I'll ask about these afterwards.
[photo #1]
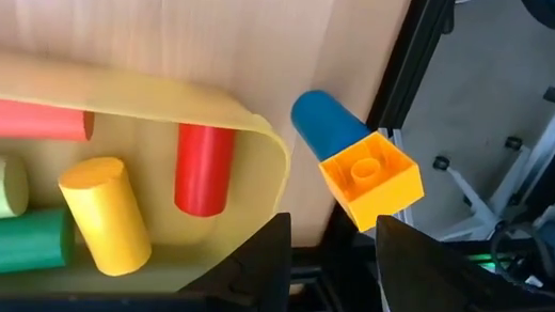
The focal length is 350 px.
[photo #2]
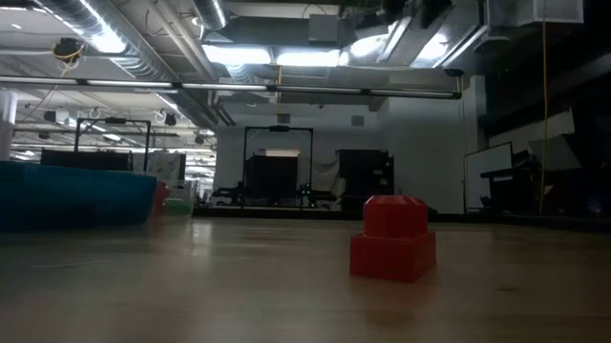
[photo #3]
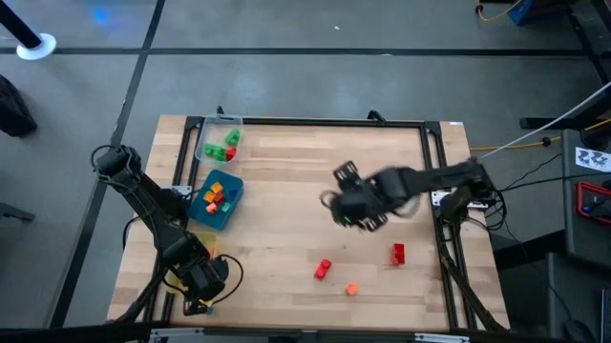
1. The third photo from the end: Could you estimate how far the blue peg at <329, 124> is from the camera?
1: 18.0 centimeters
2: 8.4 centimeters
1
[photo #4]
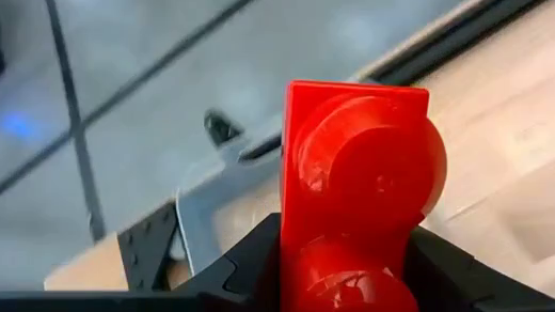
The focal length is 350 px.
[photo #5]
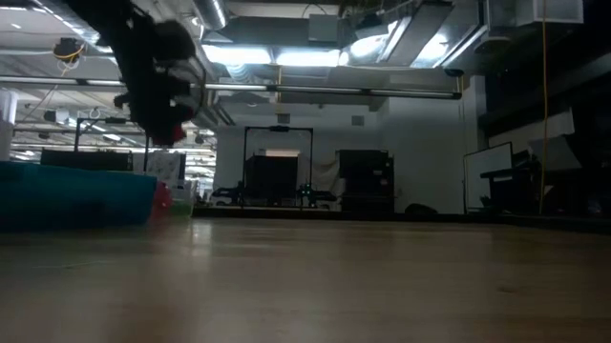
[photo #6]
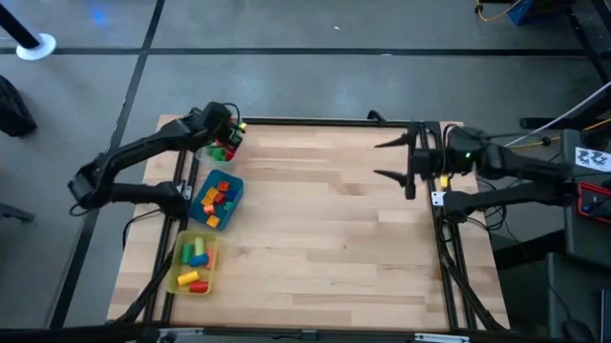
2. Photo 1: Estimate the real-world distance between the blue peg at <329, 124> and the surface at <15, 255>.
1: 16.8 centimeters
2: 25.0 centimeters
1
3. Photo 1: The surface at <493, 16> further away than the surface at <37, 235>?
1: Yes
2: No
1
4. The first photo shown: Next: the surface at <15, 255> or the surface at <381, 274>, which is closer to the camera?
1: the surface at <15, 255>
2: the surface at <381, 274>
2
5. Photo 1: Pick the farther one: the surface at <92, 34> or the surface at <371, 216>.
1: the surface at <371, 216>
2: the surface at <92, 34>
2
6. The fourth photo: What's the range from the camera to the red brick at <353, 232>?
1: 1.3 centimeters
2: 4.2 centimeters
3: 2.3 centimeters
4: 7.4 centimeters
4
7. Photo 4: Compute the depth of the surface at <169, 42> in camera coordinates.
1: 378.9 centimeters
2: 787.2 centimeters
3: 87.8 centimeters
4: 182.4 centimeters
4
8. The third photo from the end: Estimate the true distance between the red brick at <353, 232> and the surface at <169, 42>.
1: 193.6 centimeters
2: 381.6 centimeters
1
